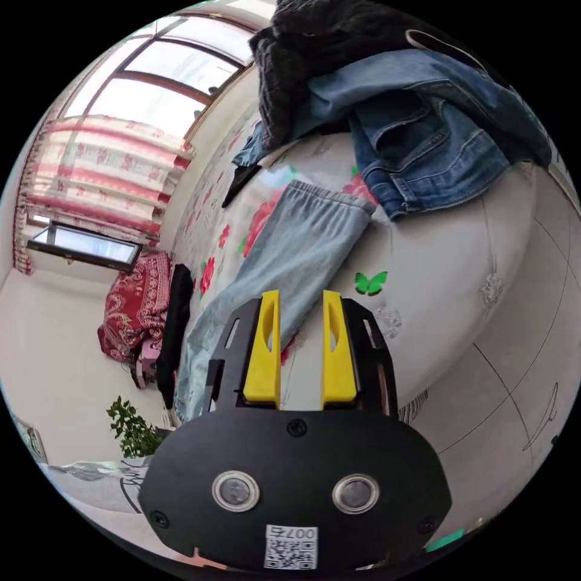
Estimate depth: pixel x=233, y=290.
About 39.1 centimeters
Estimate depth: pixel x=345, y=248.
About 22.2 centimeters
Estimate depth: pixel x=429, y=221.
About 16.0 centimeters
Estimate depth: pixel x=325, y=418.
About 4.7 centimeters
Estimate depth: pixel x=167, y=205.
About 155.1 centimeters
